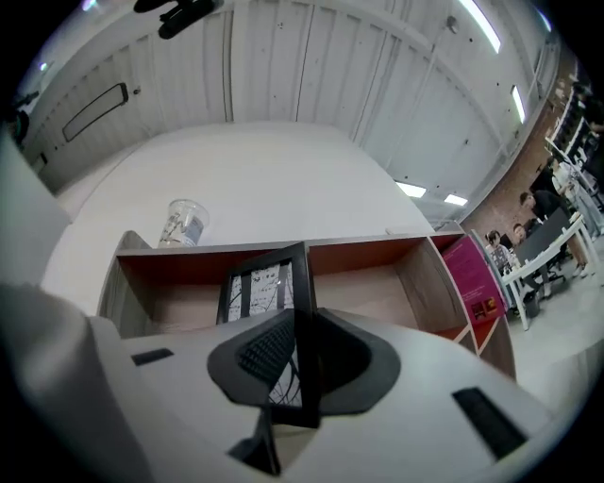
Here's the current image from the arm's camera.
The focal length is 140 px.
Prompt: How far are the spot at <405, 211> and the spot at <341, 223> from each other, in inches? Number only.
Response: 13.8

Prompt: Which has the larger depth value, the spot at <381, 316> or the spot at <341, 223>?
Response: spot at <341, 223>

Prompt: What's the distance from my viewpoint to the spot at <344, 233>, in inches? Number only.
Response: 16.1

